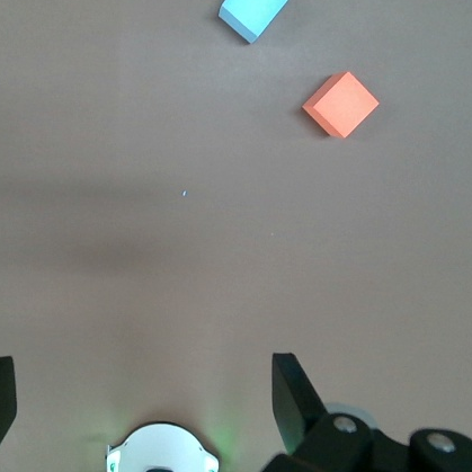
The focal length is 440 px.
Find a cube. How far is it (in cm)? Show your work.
Pixel: (341, 103)
Endpoints: (322, 85), (360, 123)
Size in pixels = √((360 - 322)² + (123 - 85)²) = 54 px
Physical size ≈ 7.1 cm
Depth = focal length × physical size / size in pixels = 440 × 7.1 / 54 = 57.9 cm
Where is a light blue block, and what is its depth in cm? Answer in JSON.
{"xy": [256, 1], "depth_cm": 53.6}
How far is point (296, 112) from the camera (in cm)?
61.9
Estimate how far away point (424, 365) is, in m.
0.69
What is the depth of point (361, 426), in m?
0.10
